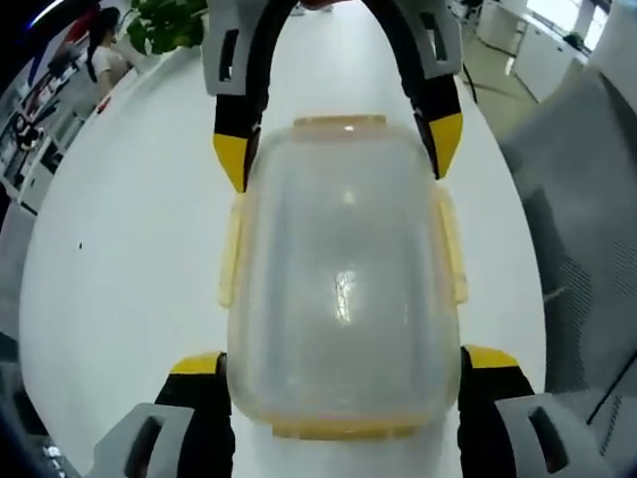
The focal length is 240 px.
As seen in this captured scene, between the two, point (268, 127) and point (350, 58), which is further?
point (350, 58)

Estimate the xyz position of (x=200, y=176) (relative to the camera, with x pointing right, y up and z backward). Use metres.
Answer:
(-0.134, 0.070, -0.242)

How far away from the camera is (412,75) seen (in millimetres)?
95

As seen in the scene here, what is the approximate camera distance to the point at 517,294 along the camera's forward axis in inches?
5.94

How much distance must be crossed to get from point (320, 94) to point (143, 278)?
30.1 cm

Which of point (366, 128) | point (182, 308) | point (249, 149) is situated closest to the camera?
point (249, 149)

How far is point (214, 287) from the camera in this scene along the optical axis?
189 mm

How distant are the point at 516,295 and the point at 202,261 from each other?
0.28 metres

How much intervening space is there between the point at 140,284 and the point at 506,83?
2.98m

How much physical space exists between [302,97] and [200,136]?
144 millimetres

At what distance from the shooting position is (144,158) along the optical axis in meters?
0.28

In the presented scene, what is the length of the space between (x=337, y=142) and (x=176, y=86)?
46.2 centimetres

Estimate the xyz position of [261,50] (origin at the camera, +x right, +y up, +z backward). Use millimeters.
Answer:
(-31, 92, -90)

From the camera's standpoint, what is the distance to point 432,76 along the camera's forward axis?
91 millimetres

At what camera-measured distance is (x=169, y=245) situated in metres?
0.21

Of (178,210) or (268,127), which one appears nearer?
(178,210)

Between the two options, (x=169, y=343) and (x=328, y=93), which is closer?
(x=169, y=343)

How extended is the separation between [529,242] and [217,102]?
0.27 m

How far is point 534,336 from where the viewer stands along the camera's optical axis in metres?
0.13

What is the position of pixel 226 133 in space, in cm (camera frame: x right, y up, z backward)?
(-5.2, 5.8, -11.8)

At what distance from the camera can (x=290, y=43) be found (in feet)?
1.22

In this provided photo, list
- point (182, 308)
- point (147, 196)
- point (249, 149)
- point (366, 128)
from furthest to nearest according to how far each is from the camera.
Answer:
point (147, 196)
point (182, 308)
point (366, 128)
point (249, 149)

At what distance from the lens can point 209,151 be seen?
25.7cm
